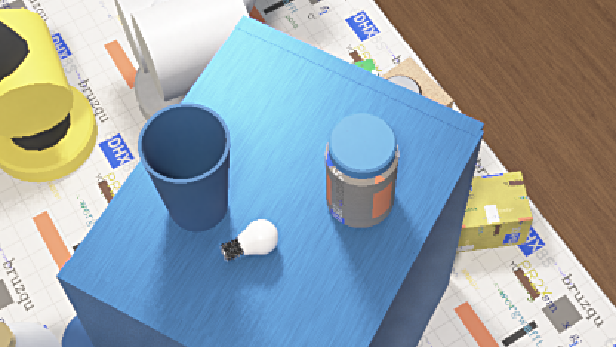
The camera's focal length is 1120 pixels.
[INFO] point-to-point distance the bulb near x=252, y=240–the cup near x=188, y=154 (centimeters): 9
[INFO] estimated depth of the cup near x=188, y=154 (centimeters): 97
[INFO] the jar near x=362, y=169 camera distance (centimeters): 89
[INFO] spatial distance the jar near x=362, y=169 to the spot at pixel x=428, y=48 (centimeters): 163
